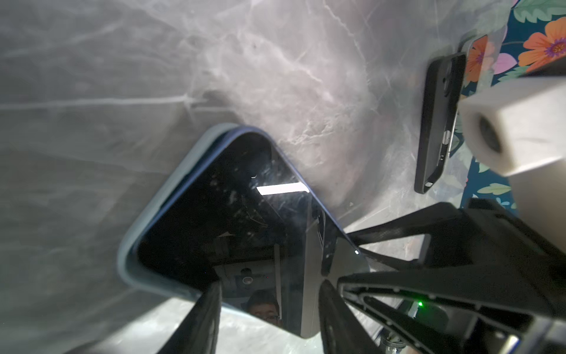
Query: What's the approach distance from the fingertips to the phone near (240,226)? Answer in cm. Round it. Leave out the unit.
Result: 1
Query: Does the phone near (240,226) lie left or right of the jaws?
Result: left
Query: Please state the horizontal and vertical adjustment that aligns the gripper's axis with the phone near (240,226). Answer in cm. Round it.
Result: 1 left, 3 up
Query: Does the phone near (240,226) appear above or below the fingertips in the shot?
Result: above
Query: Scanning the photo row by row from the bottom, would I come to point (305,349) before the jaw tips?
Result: yes
